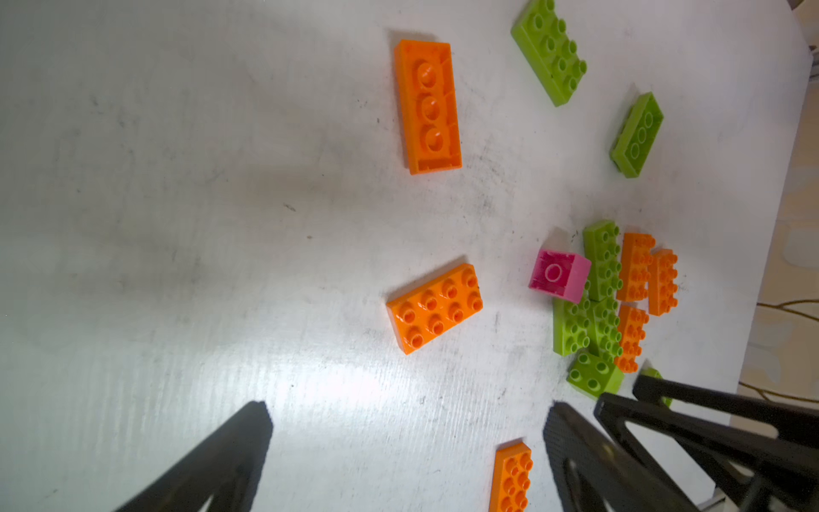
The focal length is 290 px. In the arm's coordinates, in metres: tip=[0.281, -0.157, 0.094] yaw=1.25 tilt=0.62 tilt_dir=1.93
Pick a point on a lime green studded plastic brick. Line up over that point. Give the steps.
Lime green studded plastic brick: pixel (538, 30)
Going straight down, the gripper lands at: (340, 337)
Error right in the picture ≈ 0.129 m
Error up in the picture ≈ 0.179 m
Picture right, in the arm's axes = (cos(yaw), sin(yaw)) = (cos(1.25), sin(1.25)) = (0.315, 0.949)
Picture up, in the arm's axes = (-sin(yaw), cos(yaw)) = (-0.949, 0.315)
Move = error right × picture right + error up × picture up = 0.129 × (0.315, 0.949) + 0.179 × (-0.949, 0.315) = (-0.129, 0.179) m
Goal = tip + move = (0.281, -0.157) + (-0.129, 0.179) = (0.152, 0.022) m
Distance to move = √((-0.129)² + 0.179²) = 0.221 m
Already lined up (within 0.02 m)? 0.221 ≥ 0.02, so no
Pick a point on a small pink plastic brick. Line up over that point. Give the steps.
Small pink plastic brick: pixel (561, 269)
Going straight down, the gripper lands at: (340, 337)
Error right in the picture ≈ 0.158 m
Error up in the picture ≈ 0.028 m
Picture right, in the arm's axes = (cos(yaw), sin(yaw)) = (cos(1.25), sin(1.25)) = (0.315, 0.949)
Picture up, in the arm's axes = (-sin(yaw), cos(yaw)) = (-0.949, 0.315)
Move = error right × picture right + error up × picture up = 0.158 × (0.315, 0.949) + 0.028 × (-0.949, 0.315) = (0.023, 0.159) m
Goal = tip + move = (0.281, -0.157) + (0.023, 0.159) = (0.304, 0.002) m
Distance to move = √(0.023² + 0.159²) = 0.161 m
Already lined up (within 0.02 m)? 0.161 ≥ 0.02, so no
